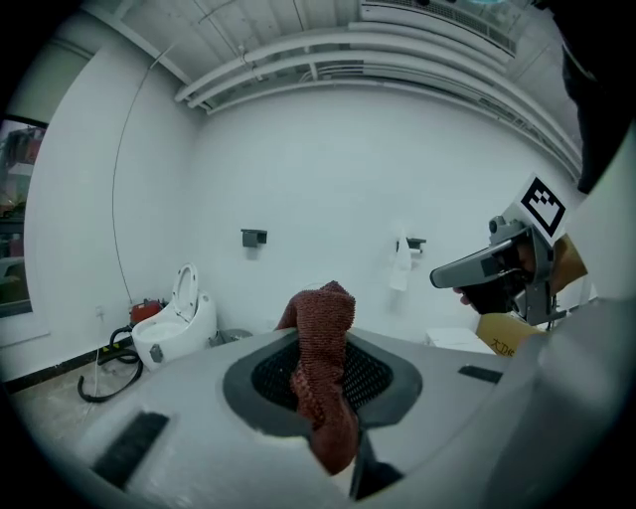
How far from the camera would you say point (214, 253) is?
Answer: 123.3 centimetres
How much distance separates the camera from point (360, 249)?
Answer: 102.2 centimetres
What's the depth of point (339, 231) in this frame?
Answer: 103.9 centimetres
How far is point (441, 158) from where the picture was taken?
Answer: 86.3 centimetres
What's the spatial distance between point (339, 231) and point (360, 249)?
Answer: 19.3 centimetres
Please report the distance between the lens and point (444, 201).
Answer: 89.1 centimetres
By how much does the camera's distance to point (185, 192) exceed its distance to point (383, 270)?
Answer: 27.8 centimetres
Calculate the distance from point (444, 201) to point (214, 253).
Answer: 198.8 centimetres
